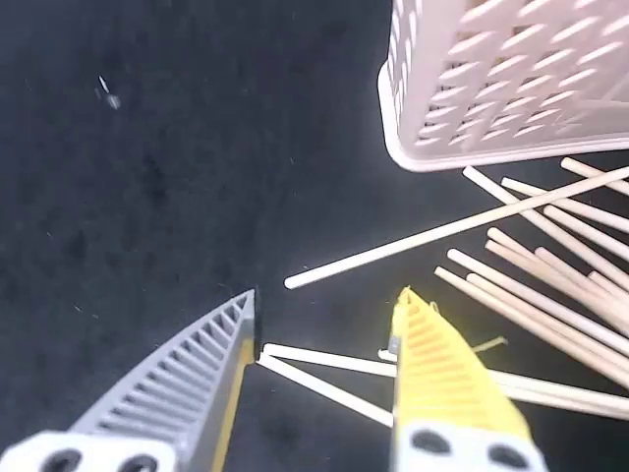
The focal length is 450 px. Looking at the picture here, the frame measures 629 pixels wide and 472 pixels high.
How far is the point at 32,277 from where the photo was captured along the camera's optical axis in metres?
0.26

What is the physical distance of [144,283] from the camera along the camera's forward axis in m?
0.25

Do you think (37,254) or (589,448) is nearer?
(589,448)

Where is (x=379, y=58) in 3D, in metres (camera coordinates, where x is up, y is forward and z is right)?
(0.101, 0.266, 0.046)

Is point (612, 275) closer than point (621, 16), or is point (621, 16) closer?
point (621, 16)

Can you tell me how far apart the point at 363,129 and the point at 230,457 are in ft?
0.62

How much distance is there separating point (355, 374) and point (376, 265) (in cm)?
5.7

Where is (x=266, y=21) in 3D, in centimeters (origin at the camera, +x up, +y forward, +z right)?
(13.0, 28.0, -2.3)

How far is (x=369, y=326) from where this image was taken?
232 mm

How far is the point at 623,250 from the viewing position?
0.23 metres

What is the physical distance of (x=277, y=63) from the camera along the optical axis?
273 mm

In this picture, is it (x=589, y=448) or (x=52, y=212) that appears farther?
(x=52, y=212)

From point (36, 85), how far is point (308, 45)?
0.18 metres

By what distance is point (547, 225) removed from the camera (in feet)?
0.77

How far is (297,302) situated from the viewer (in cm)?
23.8

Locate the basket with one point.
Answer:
(491, 88)

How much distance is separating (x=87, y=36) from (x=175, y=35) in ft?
0.20

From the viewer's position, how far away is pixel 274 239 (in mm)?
247
